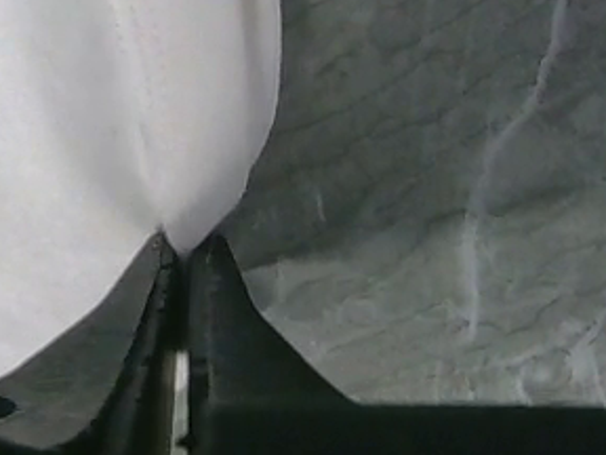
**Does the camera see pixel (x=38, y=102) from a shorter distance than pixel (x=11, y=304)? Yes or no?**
yes

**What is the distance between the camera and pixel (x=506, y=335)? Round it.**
Its depth is about 6 in.

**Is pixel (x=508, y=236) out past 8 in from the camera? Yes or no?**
no

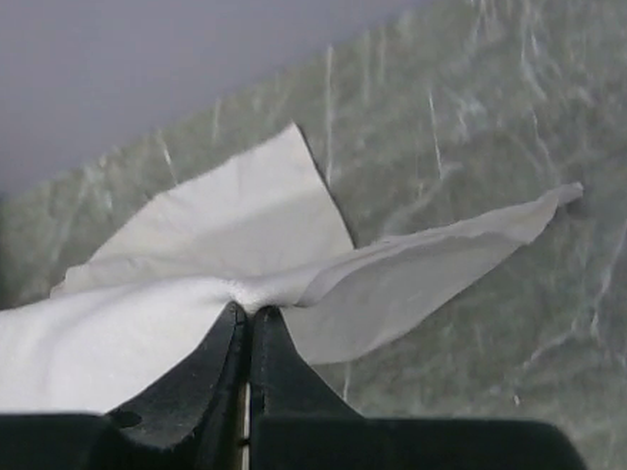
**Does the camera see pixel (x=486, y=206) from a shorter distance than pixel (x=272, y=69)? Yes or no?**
yes

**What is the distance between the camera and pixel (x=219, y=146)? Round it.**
Its depth is about 27 in.

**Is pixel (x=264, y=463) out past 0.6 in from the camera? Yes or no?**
yes

